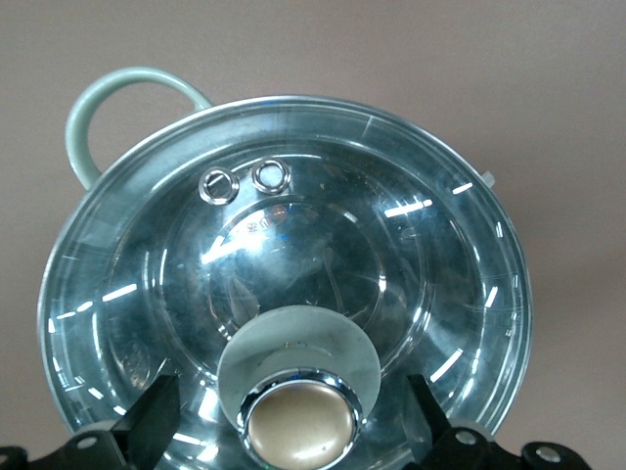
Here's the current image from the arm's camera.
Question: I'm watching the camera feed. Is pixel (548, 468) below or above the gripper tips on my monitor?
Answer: Below

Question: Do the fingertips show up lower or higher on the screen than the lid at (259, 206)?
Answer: Lower

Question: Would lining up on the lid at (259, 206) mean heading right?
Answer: Nope

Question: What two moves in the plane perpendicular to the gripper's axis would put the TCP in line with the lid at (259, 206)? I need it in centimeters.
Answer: 1.5 centimeters left; 7.6 centimeters up

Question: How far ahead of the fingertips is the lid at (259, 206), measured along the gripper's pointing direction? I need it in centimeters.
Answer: 1.2 centimeters

